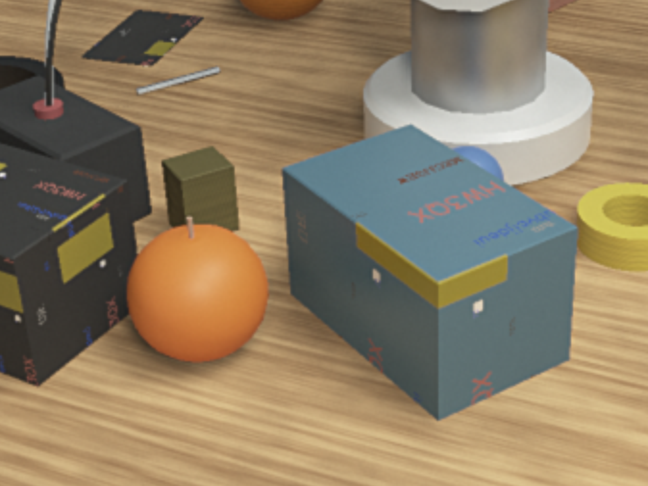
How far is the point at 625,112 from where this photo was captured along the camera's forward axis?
844mm

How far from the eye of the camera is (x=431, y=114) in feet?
2.543

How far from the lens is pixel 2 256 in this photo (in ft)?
1.972

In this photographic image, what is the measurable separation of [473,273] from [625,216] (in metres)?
0.186

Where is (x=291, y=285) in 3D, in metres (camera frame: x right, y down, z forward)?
(-0.016, 0.021, 0.686)

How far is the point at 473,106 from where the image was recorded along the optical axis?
0.771 metres

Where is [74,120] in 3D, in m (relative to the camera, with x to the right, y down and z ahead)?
(-0.132, -0.065, 0.740)

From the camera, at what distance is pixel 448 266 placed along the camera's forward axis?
1.881 feet

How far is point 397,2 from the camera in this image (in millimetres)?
1006

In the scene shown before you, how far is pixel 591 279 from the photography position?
0.690 meters

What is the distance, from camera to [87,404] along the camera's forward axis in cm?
62.4

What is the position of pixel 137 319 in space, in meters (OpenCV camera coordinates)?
(-0.084, 0.035, 0.627)

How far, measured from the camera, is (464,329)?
584 millimetres
